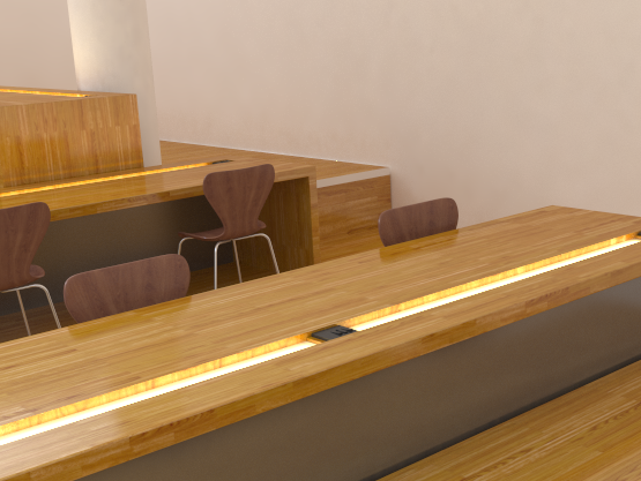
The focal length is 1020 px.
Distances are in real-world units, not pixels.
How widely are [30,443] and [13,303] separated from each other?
330 centimetres

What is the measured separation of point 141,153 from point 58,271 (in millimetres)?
763

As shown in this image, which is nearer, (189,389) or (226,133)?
(189,389)

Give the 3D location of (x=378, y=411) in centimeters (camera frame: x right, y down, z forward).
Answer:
(13, 40, 237)

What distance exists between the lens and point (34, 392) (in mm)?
2198

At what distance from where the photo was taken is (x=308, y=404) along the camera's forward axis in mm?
2227

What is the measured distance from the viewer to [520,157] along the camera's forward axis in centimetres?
579

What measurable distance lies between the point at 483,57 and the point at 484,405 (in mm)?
3614

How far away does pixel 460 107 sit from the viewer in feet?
19.9

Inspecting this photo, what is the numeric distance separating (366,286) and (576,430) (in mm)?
709

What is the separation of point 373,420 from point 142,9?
4084mm

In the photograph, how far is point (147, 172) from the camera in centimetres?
533

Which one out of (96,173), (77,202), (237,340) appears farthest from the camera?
(96,173)

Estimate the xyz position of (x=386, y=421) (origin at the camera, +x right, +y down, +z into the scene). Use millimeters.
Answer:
(155, 427, 2393)

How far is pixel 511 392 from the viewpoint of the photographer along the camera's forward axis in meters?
2.69

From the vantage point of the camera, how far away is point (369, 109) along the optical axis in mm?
6700

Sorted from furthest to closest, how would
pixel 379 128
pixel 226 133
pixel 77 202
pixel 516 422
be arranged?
1. pixel 226 133
2. pixel 379 128
3. pixel 77 202
4. pixel 516 422

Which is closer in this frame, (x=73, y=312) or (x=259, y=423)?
(x=259, y=423)

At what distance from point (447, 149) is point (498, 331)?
370 centimetres

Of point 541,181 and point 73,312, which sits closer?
point 73,312

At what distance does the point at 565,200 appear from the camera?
5.60 metres

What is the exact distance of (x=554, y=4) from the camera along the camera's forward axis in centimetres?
543

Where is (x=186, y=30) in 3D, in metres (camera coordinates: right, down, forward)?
(-1.03, -1.63, 8.15)
